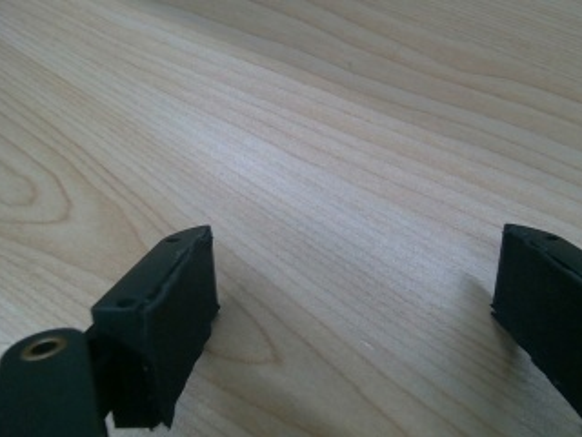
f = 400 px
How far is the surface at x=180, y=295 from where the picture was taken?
roughly 7.6 cm
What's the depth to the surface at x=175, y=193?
roughly 14.4 cm
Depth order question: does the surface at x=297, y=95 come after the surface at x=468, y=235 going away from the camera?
yes
